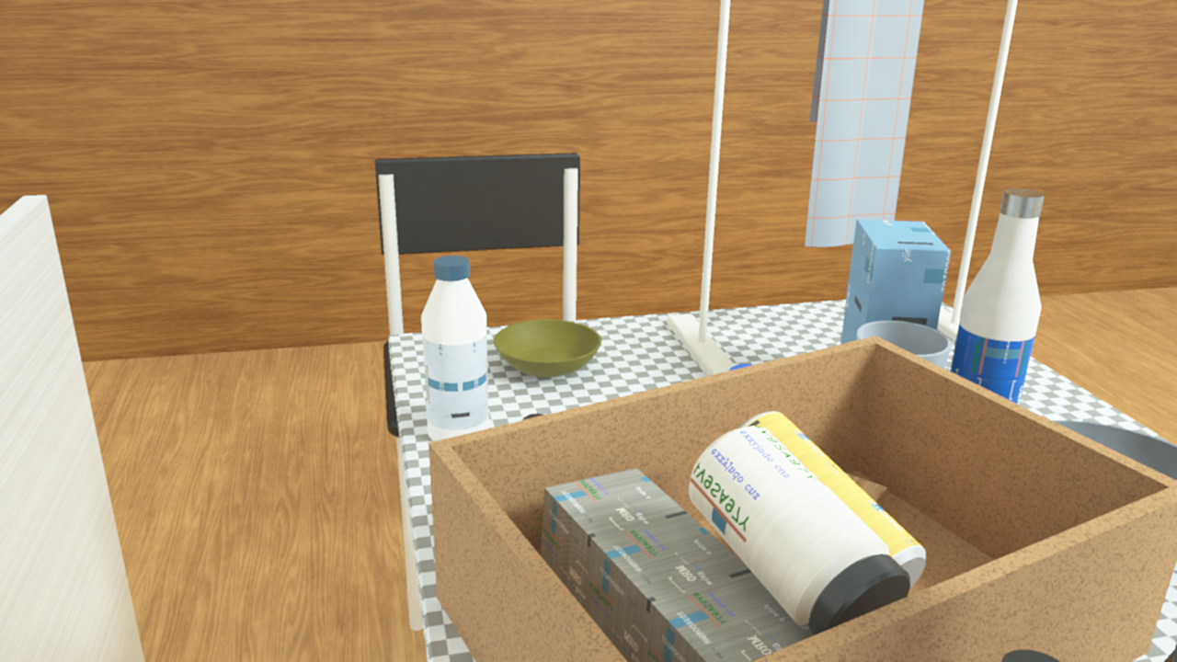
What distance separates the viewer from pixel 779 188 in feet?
10.715

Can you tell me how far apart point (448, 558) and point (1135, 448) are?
0.555 metres

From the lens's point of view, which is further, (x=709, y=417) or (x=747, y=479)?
(x=709, y=417)

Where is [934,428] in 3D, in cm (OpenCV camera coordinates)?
(26.1, 7.4, 70.9)

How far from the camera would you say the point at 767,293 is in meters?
3.415

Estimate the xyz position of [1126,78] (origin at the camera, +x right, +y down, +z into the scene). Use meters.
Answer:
(1.941, -0.910, 3.393)

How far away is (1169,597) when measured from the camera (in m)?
0.650

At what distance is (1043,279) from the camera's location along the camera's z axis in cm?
365.2

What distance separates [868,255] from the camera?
33.16 inches

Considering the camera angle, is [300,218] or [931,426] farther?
[300,218]

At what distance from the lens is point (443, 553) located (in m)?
0.602

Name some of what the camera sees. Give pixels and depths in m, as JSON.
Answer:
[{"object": "bowl", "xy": [547, 347], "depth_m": 1.009}]

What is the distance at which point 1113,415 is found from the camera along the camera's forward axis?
2.954 feet

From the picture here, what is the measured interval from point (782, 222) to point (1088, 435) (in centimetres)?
260.4

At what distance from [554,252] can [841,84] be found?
2279 millimetres

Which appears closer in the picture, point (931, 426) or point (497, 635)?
point (497, 635)

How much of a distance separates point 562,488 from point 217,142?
2.550 meters

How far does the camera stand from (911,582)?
557 mm
